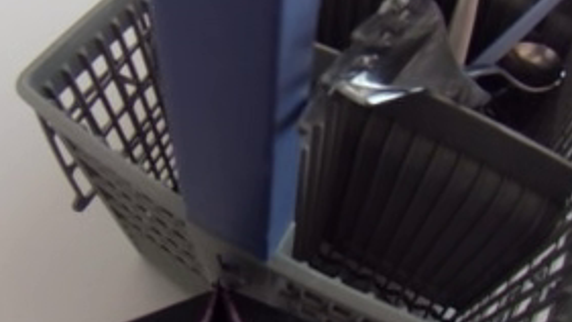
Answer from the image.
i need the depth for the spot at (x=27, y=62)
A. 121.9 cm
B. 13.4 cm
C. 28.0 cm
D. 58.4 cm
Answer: C
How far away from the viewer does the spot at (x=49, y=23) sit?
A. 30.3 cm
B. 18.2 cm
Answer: A
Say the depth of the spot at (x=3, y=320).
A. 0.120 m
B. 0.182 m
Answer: B
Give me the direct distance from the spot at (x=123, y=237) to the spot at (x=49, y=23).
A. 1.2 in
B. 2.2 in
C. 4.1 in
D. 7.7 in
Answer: D
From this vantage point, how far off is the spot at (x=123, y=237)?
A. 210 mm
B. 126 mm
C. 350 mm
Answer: A
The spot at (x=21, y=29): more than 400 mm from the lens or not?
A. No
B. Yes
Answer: A
